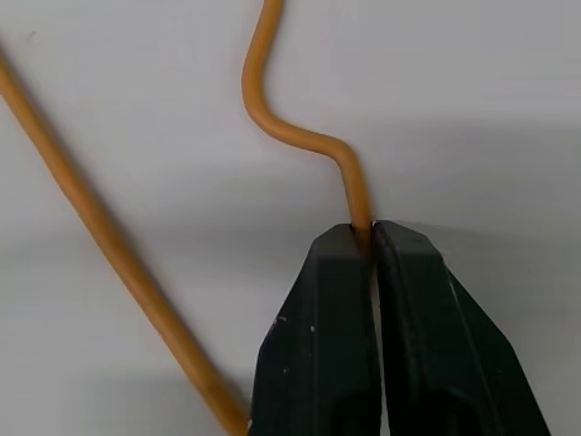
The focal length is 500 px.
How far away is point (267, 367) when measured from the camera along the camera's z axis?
65 mm

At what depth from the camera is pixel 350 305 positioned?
0.225 feet

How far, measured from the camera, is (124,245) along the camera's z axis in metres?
0.10

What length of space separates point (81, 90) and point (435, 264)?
82 mm

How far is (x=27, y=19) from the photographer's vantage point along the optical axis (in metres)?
0.11

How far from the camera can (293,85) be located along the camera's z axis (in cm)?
10.2

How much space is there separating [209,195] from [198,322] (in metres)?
0.03

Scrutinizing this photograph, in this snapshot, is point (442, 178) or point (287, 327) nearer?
point (287, 327)

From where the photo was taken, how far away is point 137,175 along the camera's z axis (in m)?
0.10

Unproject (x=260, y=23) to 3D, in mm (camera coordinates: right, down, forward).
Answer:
(-6, -41, 102)

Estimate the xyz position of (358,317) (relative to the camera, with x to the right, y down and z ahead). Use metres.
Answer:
(0.009, 0.013, 0.067)

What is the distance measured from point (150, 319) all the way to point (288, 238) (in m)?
0.03

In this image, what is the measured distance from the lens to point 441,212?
3.84 inches

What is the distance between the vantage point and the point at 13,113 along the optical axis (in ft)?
0.35

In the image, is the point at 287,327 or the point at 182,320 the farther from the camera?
the point at 182,320

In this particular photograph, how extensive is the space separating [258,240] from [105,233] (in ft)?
0.10

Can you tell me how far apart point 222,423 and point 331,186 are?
0.05 meters

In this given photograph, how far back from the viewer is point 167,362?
10.1 centimetres

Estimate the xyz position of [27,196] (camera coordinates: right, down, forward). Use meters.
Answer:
(-0.056, -0.005, 0.107)

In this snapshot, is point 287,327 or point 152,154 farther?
point 152,154

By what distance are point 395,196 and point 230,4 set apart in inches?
2.14
